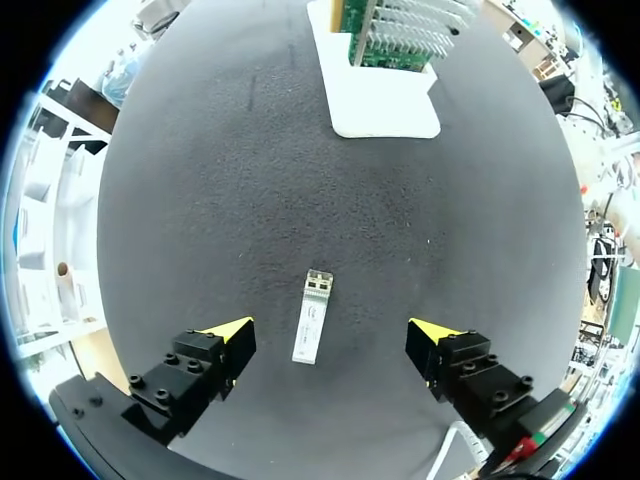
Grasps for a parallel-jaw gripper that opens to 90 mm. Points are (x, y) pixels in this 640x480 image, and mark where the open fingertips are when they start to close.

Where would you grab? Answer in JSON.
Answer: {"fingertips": [[281, 312], [341, 324]]}

